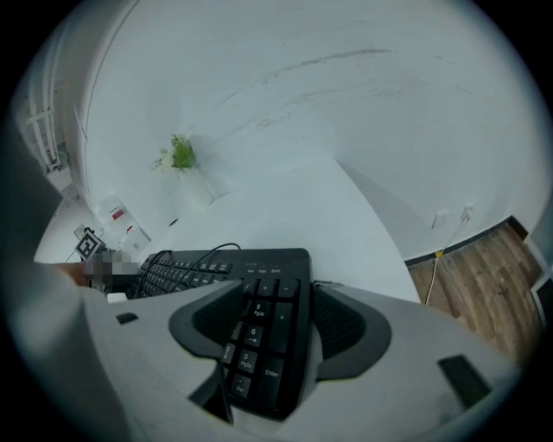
[INFO] camera distance difference point (x=216, y=192) vs point (x=333, y=202): 0.331m
[INFO] point (x=381, y=154) depth (from camera): 0.339m
[INFO] depth of point (x=199, y=213): 0.513m
[INFO] point (x=303, y=123) depth (from camera): 0.339m
